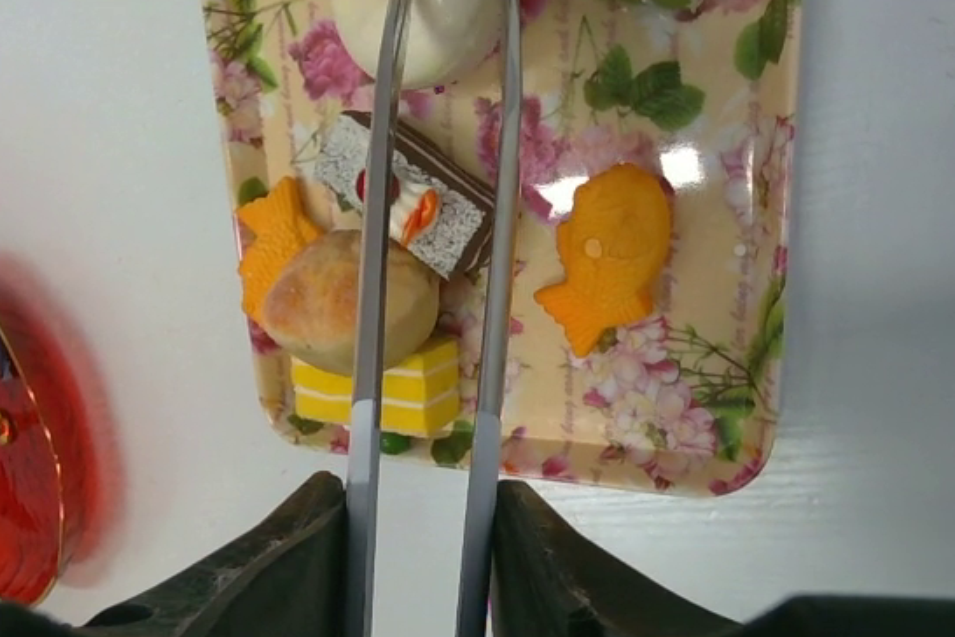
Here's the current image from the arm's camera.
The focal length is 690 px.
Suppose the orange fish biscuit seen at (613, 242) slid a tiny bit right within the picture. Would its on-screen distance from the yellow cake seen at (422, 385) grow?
yes
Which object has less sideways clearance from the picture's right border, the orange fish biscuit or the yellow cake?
the orange fish biscuit
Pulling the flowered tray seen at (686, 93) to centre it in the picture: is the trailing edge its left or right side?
right
